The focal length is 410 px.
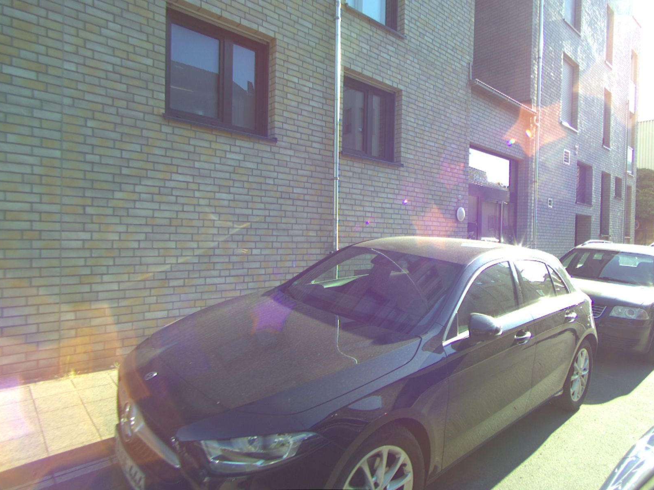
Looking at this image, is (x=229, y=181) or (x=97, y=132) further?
(x=229, y=181)

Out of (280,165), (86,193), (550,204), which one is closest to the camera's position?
(86,193)

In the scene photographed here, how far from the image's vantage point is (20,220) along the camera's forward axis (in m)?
3.53

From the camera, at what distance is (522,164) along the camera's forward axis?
10411 millimetres

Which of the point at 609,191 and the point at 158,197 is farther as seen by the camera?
the point at 609,191

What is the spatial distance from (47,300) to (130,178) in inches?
52.6

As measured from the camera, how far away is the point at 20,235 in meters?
3.53

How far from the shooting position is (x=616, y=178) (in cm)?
1525

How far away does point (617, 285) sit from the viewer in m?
5.36

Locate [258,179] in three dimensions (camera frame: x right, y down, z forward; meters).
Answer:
(-0.85, -0.79, 5.06)

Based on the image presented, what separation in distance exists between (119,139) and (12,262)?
144 centimetres

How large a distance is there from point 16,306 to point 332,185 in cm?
391

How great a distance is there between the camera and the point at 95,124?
3853 mm

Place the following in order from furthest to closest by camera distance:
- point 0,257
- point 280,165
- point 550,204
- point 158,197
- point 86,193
point 550,204
point 280,165
point 158,197
point 86,193
point 0,257

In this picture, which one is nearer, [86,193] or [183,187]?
[86,193]

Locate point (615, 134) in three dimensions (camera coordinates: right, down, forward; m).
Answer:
(10.70, -3.95, 15.07)

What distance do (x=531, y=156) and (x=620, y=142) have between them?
26.6 feet

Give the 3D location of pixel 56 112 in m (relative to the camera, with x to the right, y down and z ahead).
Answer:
(-2.47, -1.16, 3.68)

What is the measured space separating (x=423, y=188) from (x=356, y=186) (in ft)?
5.62

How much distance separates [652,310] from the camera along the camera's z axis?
504 cm

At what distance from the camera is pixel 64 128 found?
370cm

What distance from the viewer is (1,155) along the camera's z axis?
3.41 meters

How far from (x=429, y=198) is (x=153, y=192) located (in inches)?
195
